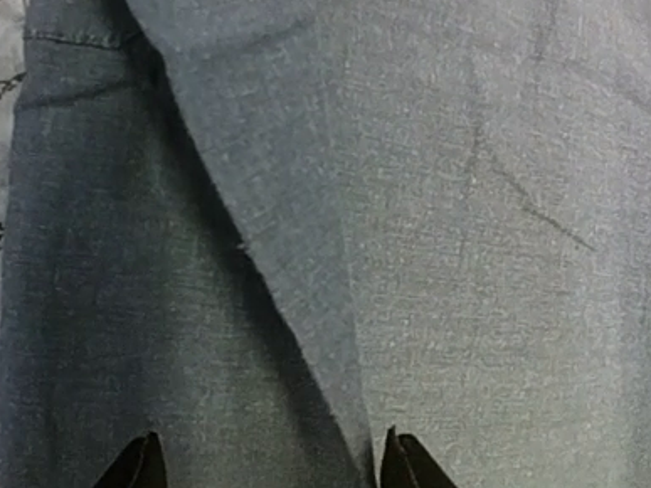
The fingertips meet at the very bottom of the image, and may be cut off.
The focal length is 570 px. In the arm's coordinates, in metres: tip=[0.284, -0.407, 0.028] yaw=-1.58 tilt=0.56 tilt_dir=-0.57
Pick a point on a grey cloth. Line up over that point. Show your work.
Grey cloth: at (404, 132)
Spot straight below the gripper: (250, 434)
Offset right in the picture ≈ 0.034 m
Offset up in the picture ≈ 0.062 m
Picture right, in the arm's axes = (cos(yaw), sin(yaw)) = (cos(-1.58), sin(-1.58)) = (-0.009, -1.000)
Picture up, in the arm's axes = (-sin(yaw), cos(yaw)) = (1.000, -0.009)
Move = offset right * picture right + offset up * picture up = 0.034 * (-0.009, -1.000) + 0.062 * (1.000, -0.009) = (0.062, -0.035) m
Target = tip + move = (0.284, -0.407) + (0.062, -0.035) = (0.346, -0.442) m
Distance to move = sqrt(0.062^2 + (-0.035)^2) = 0.071 m
Lined up already (within 0.02 m)? 0.071 >= 0.02, so no
